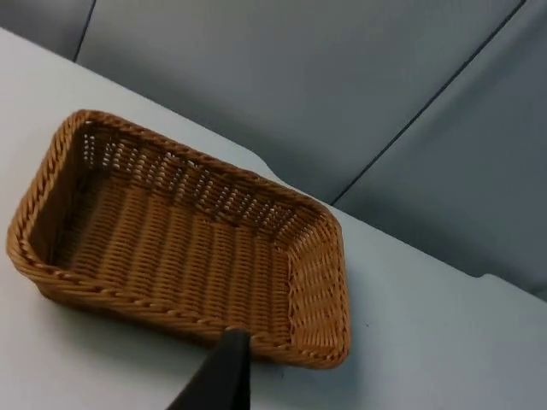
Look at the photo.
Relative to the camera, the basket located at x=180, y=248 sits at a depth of 522 millimetres.
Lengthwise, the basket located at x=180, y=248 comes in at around 298 millimetres.
